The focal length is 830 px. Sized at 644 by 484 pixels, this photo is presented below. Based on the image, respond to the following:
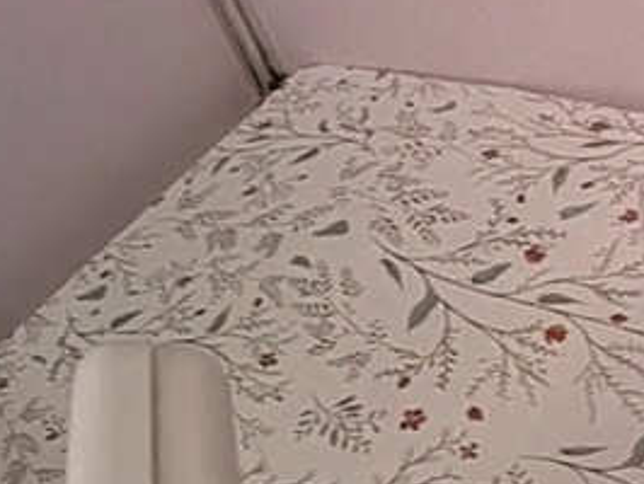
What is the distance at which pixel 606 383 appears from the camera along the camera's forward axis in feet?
1.533

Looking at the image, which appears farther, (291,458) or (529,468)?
(291,458)

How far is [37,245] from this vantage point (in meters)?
0.786

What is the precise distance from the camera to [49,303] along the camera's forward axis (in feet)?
2.410

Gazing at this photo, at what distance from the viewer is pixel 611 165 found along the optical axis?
0.603 metres

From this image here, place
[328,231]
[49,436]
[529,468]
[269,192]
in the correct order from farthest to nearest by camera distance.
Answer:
[269,192] > [328,231] > [49,436] > [529,468]

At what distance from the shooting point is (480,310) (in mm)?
545

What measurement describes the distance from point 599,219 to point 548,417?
0.548 ft

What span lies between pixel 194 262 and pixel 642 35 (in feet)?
1.357

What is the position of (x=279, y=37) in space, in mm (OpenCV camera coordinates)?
(-43, -225, 895)

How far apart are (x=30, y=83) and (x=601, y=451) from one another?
1.958 feet

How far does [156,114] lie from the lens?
86.1 centimetres

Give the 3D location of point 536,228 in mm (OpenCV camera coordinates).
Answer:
(154, -10, 584)

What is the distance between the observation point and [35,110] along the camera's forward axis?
2.477 feet

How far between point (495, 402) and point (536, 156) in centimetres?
23.5

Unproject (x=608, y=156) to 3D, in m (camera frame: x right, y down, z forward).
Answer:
(0.222, -0.066, 0.612)

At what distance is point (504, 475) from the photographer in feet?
1.469

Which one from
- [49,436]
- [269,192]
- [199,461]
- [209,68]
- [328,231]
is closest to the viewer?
[199,461]

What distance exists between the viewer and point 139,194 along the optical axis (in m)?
0.865

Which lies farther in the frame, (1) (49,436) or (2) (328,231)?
(2) (328,231)

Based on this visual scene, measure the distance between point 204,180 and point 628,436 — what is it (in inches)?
19.25

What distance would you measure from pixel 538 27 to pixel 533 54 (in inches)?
1.23

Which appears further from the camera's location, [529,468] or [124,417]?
[529,468]
